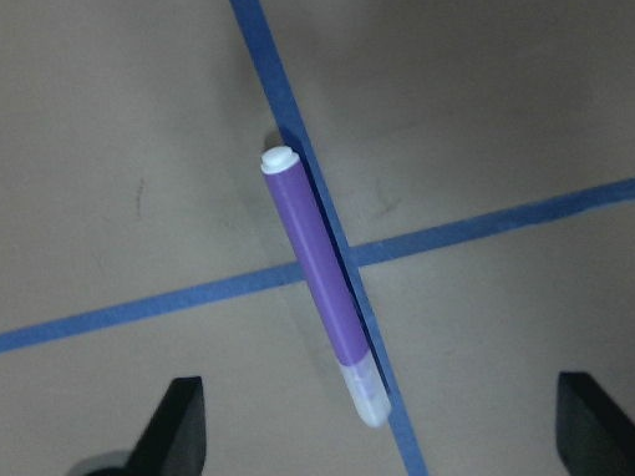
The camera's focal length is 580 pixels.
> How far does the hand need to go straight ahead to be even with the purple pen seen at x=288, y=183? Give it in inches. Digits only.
2.0
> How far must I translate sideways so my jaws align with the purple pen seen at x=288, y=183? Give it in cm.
2.8 to the left
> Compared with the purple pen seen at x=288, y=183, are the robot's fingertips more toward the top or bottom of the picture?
bottom
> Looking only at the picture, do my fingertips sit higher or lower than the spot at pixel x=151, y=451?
higher
